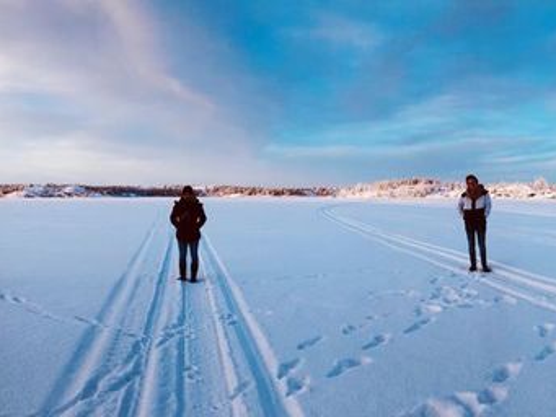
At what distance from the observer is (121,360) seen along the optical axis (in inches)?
232

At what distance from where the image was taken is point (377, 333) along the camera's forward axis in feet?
23.4

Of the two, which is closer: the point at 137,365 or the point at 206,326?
the point at 137,365

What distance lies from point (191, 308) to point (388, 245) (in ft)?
36.4

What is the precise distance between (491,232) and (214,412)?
2164 cm

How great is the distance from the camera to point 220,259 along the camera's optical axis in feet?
48.5

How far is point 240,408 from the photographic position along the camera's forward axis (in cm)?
464

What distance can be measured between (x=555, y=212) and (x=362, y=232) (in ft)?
83.2

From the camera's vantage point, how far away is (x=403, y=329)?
729 cm

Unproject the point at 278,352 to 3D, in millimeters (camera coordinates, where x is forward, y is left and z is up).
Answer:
(6232, 2, -1288)

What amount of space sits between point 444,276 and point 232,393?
25.0 ft

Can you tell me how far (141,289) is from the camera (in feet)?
33.8

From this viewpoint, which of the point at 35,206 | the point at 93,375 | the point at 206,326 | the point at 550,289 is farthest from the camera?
the point at 35,206

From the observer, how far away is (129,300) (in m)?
9.21

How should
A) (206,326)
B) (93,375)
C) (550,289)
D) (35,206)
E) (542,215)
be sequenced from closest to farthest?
(93,375)
(206,326)
(550,289)
(542,215)
(35,206)

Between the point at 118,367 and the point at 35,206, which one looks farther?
the point at 35,206

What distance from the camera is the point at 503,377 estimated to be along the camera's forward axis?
545 cm

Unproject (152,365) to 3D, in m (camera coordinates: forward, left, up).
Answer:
(5.72, 1.04, -1.29)

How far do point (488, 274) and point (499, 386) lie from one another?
7198 millimetres

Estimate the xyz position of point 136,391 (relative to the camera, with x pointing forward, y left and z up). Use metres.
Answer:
(4.99, 1.02, -1.32)

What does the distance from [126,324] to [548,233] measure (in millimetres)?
19428

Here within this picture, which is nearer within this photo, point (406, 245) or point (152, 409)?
point (152, 409)

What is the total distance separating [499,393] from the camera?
5.02 meters
